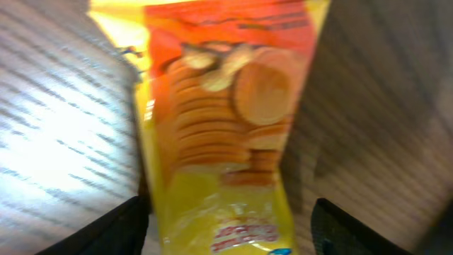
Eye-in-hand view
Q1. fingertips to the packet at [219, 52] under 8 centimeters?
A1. Yep.

